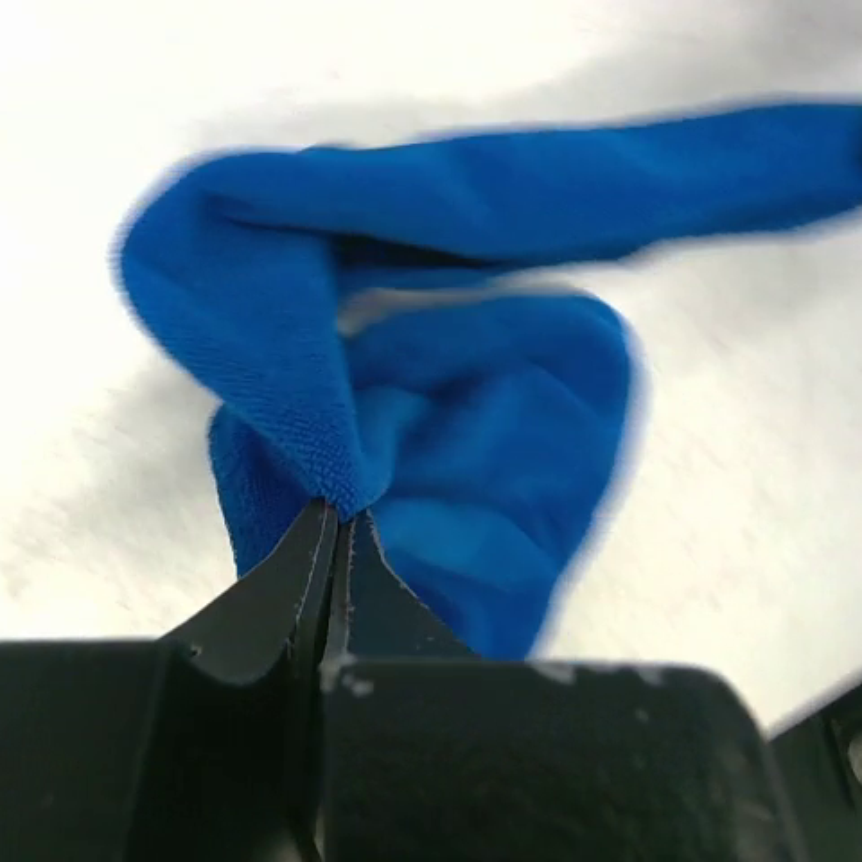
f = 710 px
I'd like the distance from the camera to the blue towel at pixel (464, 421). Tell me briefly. 11.7in.
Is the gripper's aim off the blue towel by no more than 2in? Nope
